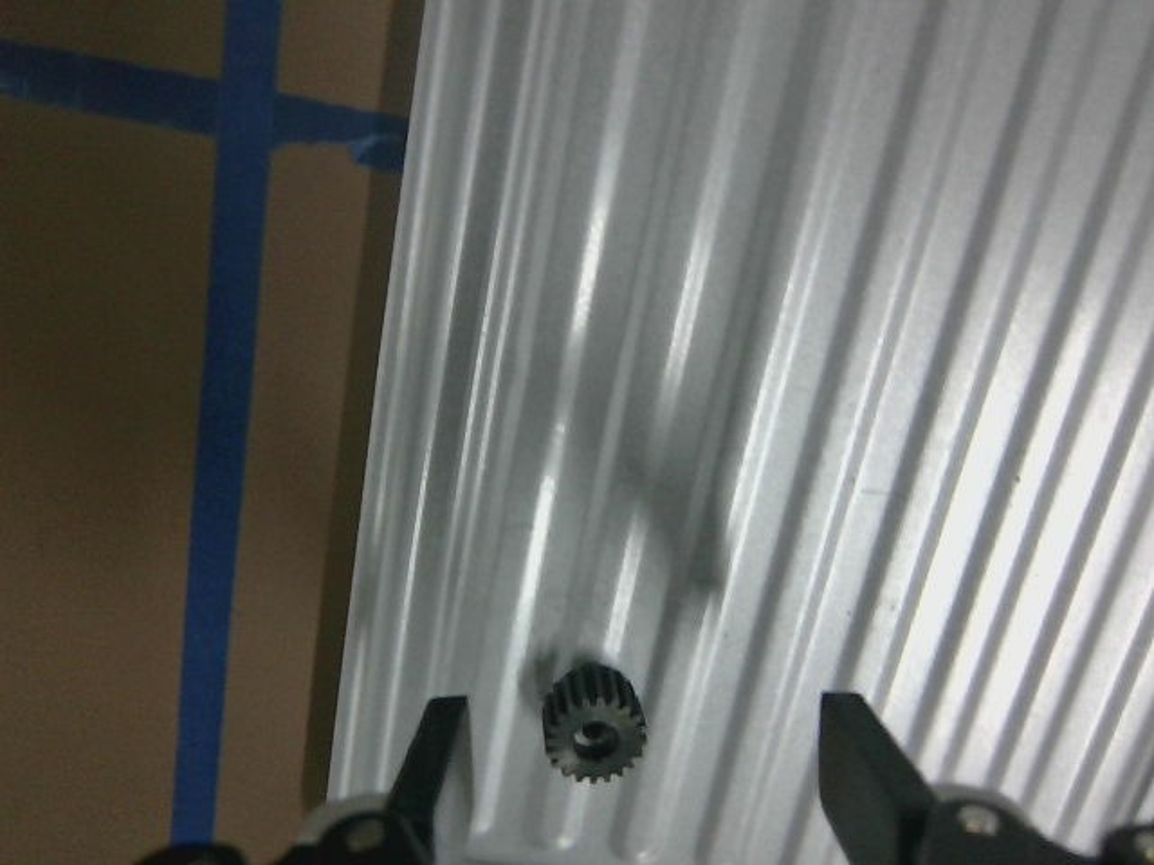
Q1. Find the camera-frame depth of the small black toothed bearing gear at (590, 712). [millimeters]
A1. 171 millimeters

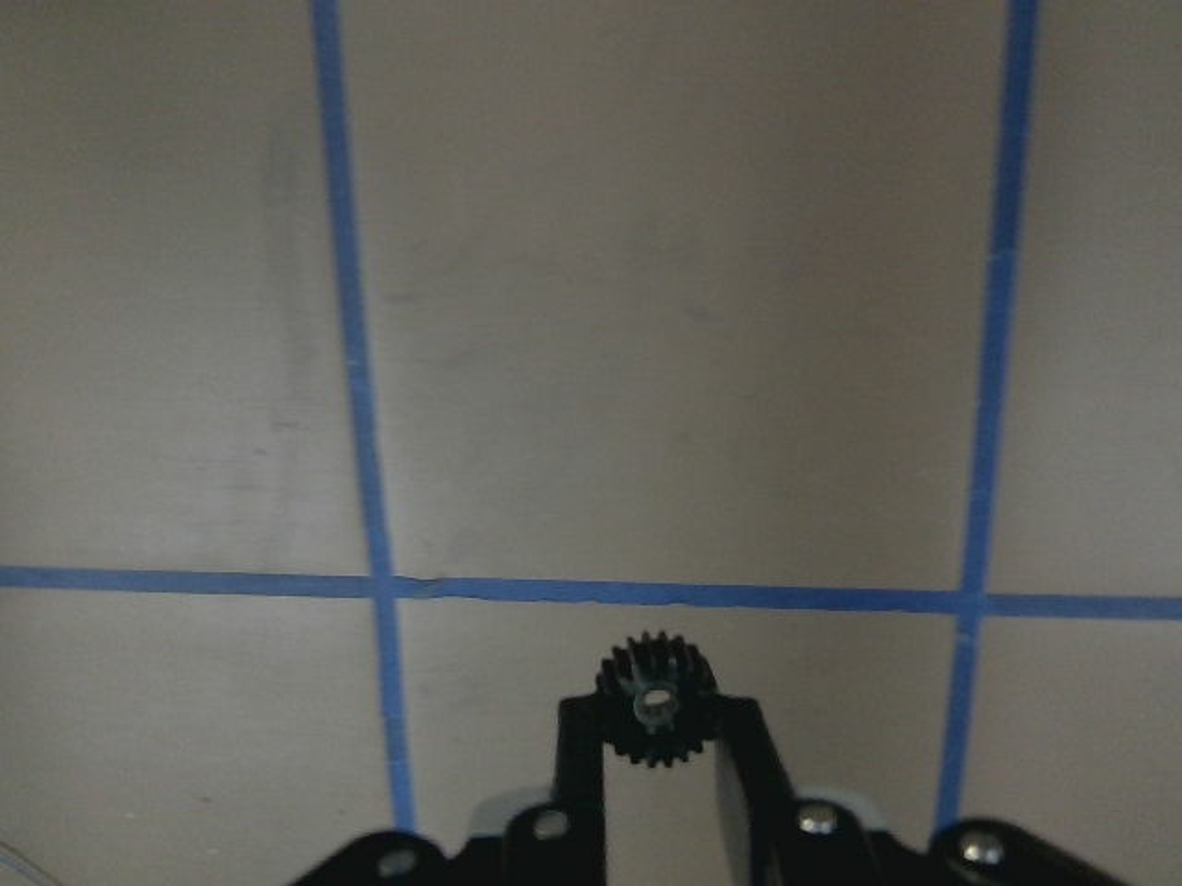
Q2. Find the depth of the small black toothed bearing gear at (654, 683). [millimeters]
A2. 170 millimeters

